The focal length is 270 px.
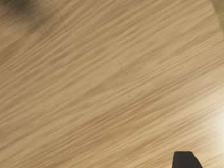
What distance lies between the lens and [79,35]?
0.192 m

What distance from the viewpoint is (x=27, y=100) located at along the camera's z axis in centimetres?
21.0

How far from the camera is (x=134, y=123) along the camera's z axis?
22.5 centimetres

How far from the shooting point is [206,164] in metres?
0.248

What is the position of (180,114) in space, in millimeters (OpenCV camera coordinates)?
(57, 25, 224)

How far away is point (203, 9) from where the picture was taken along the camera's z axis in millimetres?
191

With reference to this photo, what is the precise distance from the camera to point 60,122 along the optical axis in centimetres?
22.0

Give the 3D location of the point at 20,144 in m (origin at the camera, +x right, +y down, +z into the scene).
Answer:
(-0.079, 0.051, 0.226)

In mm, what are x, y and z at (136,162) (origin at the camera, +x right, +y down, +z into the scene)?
(22, 71, 242)

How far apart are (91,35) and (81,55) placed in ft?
0.054

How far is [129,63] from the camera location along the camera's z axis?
8.00 inches

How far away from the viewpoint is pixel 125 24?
0.191 metres

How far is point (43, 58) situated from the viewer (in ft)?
0.647
